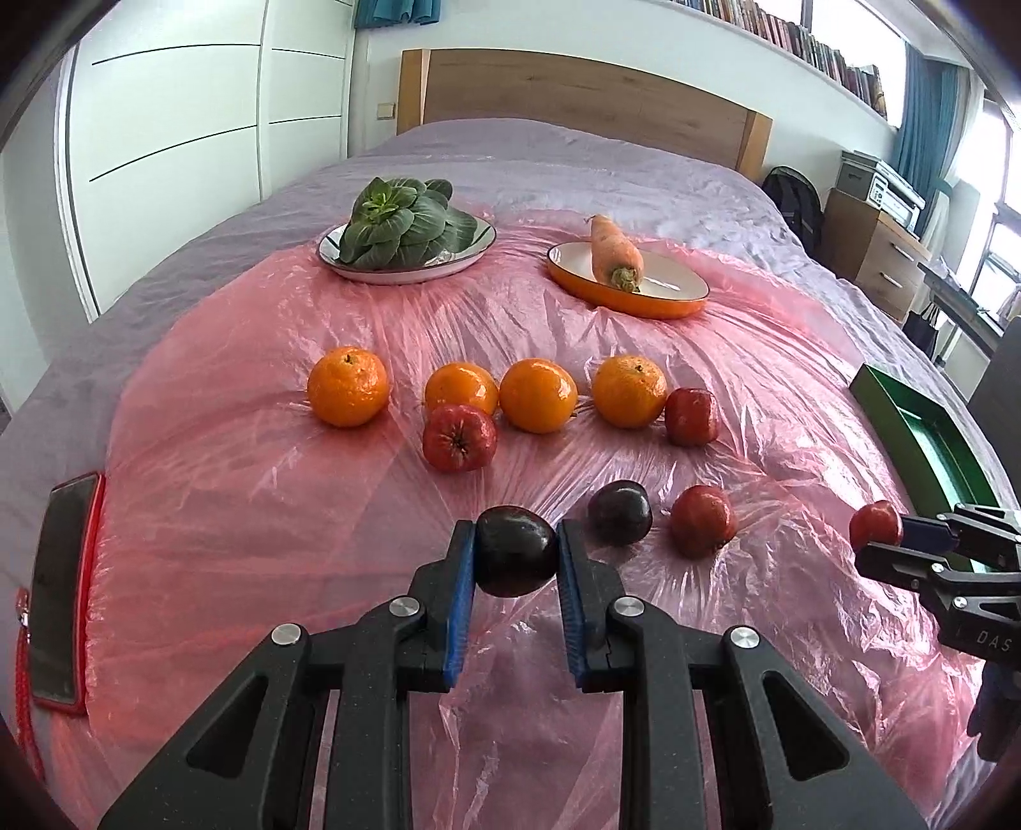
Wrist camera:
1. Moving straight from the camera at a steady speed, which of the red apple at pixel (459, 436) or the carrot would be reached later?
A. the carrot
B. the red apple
A. the carrot
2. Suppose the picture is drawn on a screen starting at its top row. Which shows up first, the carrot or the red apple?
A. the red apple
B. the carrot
B. the carrot
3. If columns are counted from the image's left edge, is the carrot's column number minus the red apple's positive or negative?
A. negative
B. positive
B. positive
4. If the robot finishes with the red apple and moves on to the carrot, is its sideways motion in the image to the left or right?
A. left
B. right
B. right
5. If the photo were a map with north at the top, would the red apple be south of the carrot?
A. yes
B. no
A. yes
